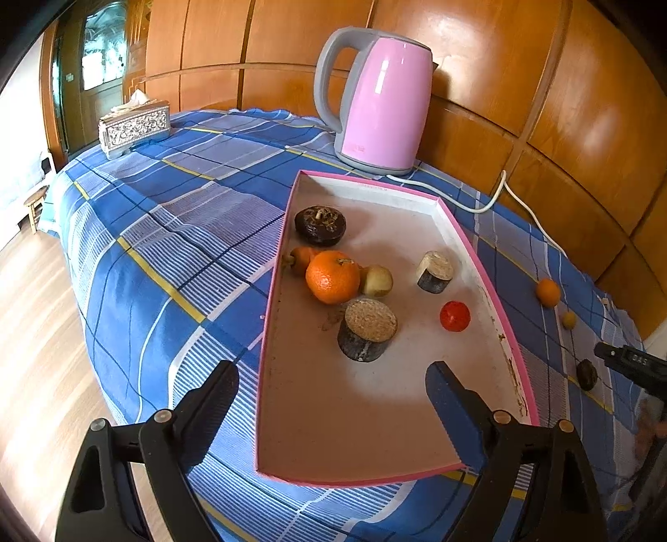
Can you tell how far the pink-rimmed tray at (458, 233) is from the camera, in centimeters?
Maybe 25.4 cm.
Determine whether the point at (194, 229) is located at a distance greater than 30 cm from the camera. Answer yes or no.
No.
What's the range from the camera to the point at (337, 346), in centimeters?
Looks like 16.9 cm.
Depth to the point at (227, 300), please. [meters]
Somewhere near 0.177 m.
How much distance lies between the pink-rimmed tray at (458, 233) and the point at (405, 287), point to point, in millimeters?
That's roughly 104 mm.
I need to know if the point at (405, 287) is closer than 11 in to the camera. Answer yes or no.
Yes.
